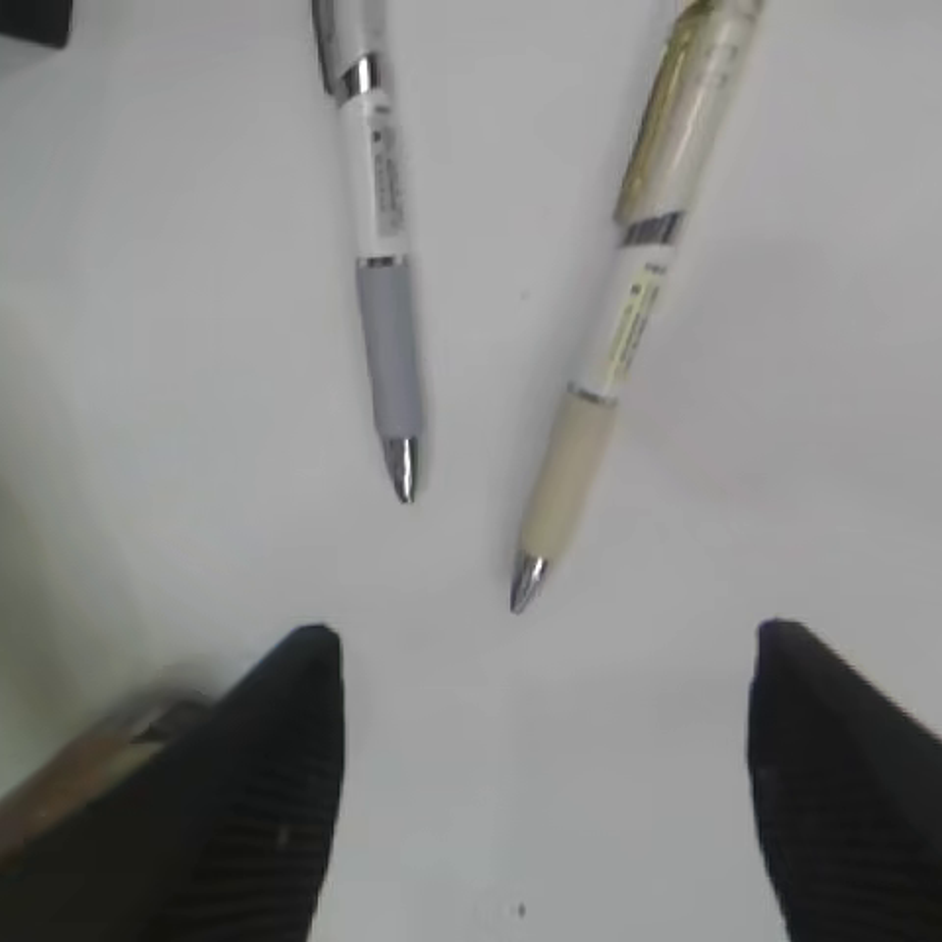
### How should the jaws travel relative to themselves to get to the grey pen seen at (379, 295)? Answer in centimetres. Use a full sentence.
The end effector reaches the grey pen seen at (379, 295) with its fingertips after moving 4 cm left, 3 cm up and 11 cm forward.

### Before approaching the beige pen seen at (615, 334), how far must I move horizontally and vertically to be lined up? Answer in centimetres. Use a full sentence.
Depth aside, aligning with the beige pen seen at (615, 334) needs a move of 2 cm right and 2 cm up.

